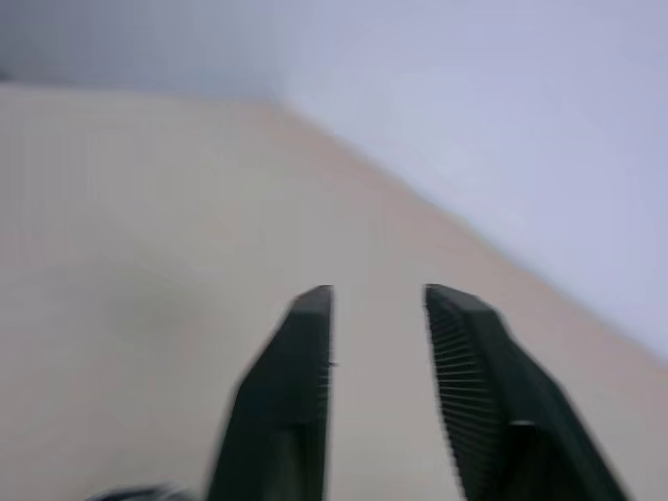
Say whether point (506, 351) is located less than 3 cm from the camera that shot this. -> No.
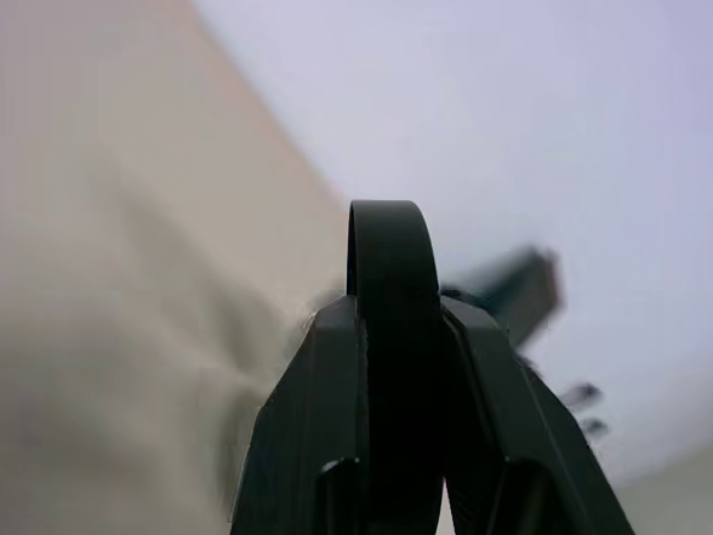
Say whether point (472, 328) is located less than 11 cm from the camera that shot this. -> Yes.
